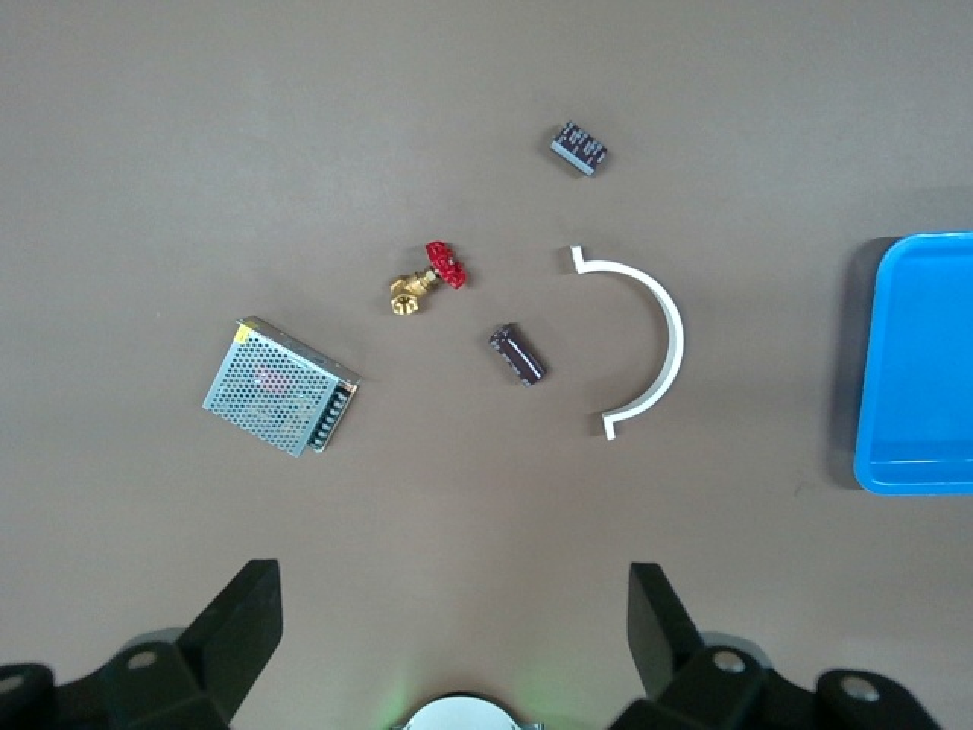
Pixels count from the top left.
What is the projected distance from the fingertips to the red valve at (x=444, y=262) along the approach direction?
About 0.394 m, forward only.

Test item: indicate whether the red valve at (x=444, y=262) is located left or right of the gripper.
It's left for the red valve at (x=444, y=262).

